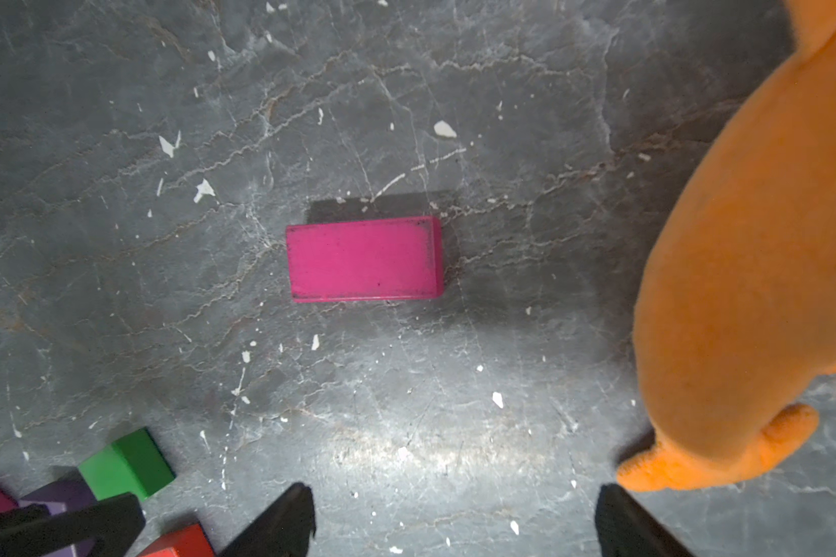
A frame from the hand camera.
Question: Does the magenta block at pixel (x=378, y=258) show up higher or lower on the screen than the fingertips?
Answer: Higher.

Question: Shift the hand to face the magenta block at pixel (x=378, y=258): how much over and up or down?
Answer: 1.3 inches left, 1.7 inches up.

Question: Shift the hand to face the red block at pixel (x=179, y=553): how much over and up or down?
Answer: 5.5 inches left, 3.6 inches down.

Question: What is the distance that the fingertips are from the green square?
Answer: 6.9 inches.

